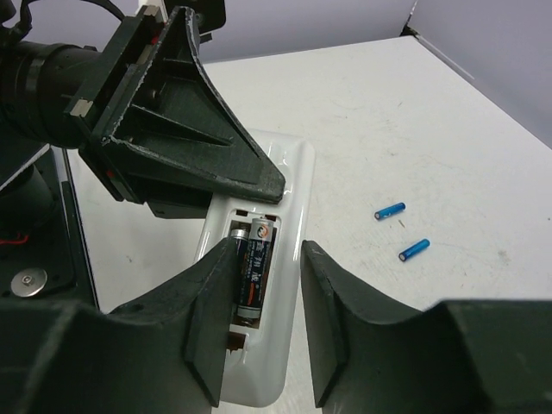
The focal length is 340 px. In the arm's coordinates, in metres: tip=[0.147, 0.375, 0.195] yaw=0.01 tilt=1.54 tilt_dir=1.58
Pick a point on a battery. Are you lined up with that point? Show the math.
Battery: pixel (250, 301)
Where the gripper would land if lowered vertically: (267, 248)
Error right in the image ≈ -0.006 m
Error up in the image ≈ -0.022 m
Image right, in the arm's axes = (cos(yaw), sin(yaw)) = (cos(0.01), sin(0.01)) = (1.000, 0.010)
Image up, in the arm's axes = (-sin(yaw), cos(yaw)) = (-0.010, 1.000)
Move = error right × image right + error up × image up = -0.006 × (1.000, 0.010) + (-0.022) × (-0.010, 1.000) = (-0.006, -0.022) m
New position = tip + move = (0.147, 0.375) + (-0.006, -0.022) = (0.141, 0.353) m
Distance to move = √((-0.006)² + (-0.022)²) = 0.023 m
Lined up (within 0.02 m)? 0.023 ≥ 0.02, so no
